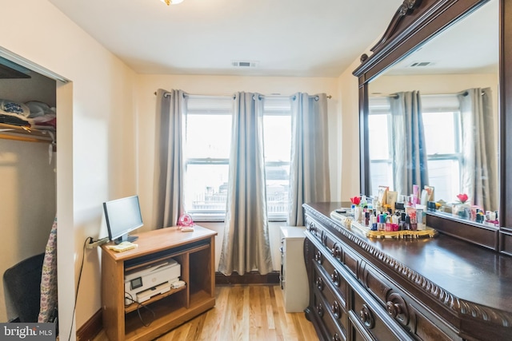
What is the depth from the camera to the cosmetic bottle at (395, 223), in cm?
103.4
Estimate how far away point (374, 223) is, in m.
1.055
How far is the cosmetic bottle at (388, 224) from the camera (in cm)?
102.8
